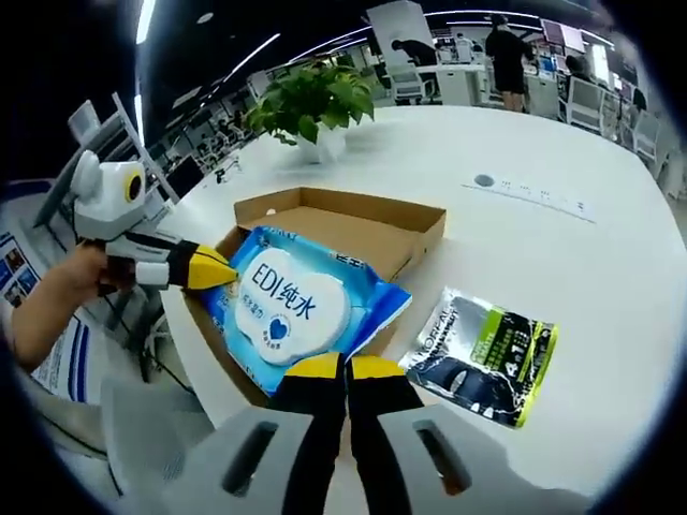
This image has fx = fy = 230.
### distance from camera to the point at (452, 239)?
(1) 30 cm
(2) 56 cm
(3) 103 cm
(1)

### Give me the direct distance from the point at (474, 83) to the point at (452, 239).
(1) 322 cm
(2) 621 cm
(3) 167 cm
(4) 1196 cm
(1)

### the depth at the point at (242, 377)?
(1) 31 cm
(2) 19 cm
(2)

### So how far away from us is the point at (183, 149) in this picture?
(1) 323 cm
(2) 478 cm
(2)

### What distance is the point at (474, 83) from the camera at?
(1) 198 cm
(2) 433 cm
(3) 90 cm
(4) 41 cm
(1)

